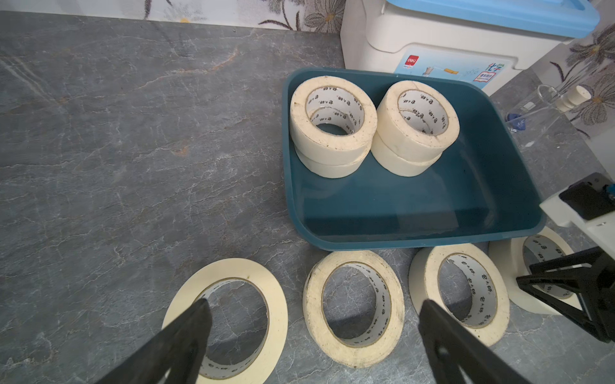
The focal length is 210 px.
Prompt: After the wrist spins the camera 180 degrees about its viewing axis, where does the roll beneath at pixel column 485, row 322 appear, right or left?
Response: left

Prompt: Which direction, left or right, would the roll beneath travel in this view if relocated to the gripper's other side?
Response: left

Prompt: Suppose the white bin at pixel column 475, row 42 moved straight down the image without any sideways drift. Would it end up in the right half of the frame?
Response: yes

Prompt: Suppose a fan blew on the white bin at pixel column 475, row 42 from the side that faces away from the centre of the picture. Which way would it get pushed, left or right?
Response: left

